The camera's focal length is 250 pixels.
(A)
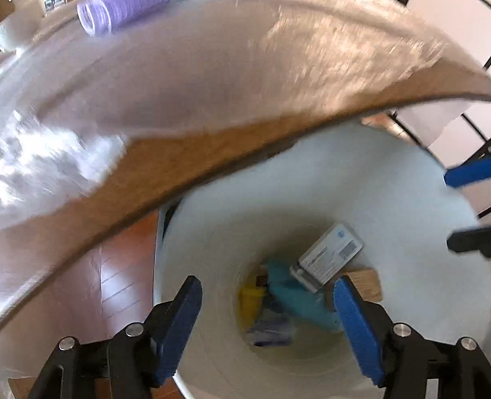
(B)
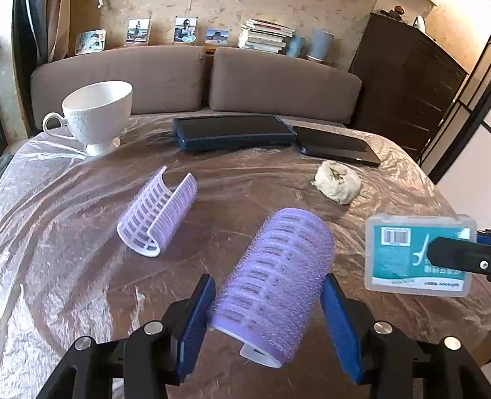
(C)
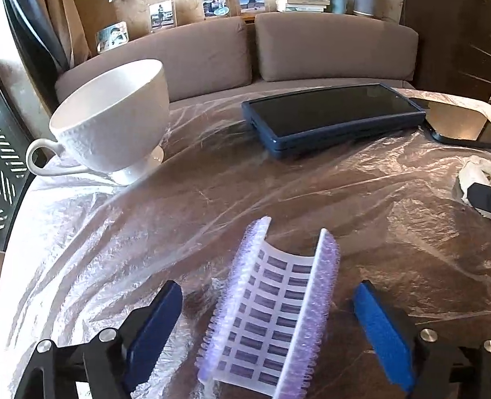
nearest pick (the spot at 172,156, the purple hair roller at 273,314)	the purple hair roller at 273,314
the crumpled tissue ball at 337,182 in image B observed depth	25.1 cm
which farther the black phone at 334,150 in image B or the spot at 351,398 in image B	the black phone at 334,150 in image B
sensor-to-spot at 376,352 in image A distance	5.7 cm
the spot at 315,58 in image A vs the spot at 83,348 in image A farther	the spot at 315,58 in image A
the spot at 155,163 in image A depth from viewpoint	7.5 cm
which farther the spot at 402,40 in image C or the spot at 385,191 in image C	the spot at 402,40 in image C
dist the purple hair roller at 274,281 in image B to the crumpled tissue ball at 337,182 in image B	19.2 cm
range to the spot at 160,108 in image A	8.6 cm
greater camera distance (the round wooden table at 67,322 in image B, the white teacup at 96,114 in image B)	the white teacup
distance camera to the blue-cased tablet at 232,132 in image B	29.2 cm
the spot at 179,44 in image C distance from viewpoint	87.5 cm
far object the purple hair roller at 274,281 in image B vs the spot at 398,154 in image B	the spot at 398,154 in image B
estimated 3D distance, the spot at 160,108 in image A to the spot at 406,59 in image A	14.9 cm
